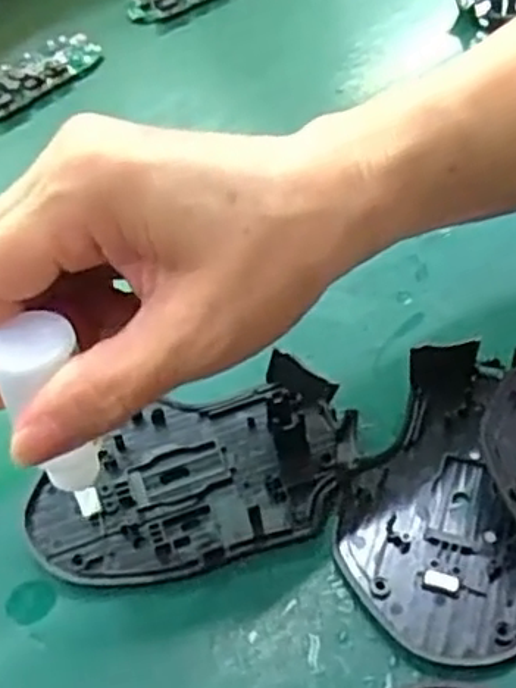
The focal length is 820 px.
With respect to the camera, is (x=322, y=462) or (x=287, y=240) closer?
(x=287, y=240)

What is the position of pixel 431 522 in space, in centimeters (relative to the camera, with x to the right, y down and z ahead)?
(5.7, 5.9, 27.0)

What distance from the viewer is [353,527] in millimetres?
271

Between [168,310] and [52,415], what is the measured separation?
4.1 centimetres

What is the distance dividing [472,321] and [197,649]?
0.170m

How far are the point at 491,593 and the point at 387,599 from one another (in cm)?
3.2

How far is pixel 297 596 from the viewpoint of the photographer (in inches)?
10.19

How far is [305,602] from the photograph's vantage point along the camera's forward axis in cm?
25.7

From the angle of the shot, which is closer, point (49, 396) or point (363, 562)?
point (49, 396)

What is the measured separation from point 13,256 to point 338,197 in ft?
0.284

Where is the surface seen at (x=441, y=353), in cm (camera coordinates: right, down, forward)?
(6.8, 0.4, 30.6)

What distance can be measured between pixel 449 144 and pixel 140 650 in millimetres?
177

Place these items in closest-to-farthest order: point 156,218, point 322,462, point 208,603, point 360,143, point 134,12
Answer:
point 156,218 → point 360,143 → point 208,603 → point 322,462 → point 134,12

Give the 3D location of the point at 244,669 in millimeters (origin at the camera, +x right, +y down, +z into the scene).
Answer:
(-4, 99, 246)

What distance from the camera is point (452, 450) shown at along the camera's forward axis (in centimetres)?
28.7

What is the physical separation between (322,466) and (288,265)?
0.095m

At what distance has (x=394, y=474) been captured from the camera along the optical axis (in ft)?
0.929

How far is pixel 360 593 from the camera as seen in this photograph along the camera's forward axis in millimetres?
257

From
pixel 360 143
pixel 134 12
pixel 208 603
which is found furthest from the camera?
pixel 134 12

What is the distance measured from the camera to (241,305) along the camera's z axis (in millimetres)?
212

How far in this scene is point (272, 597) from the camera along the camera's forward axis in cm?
26.0

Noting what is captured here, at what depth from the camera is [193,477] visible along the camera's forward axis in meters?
0.288

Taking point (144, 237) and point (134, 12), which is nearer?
point (144, 237)
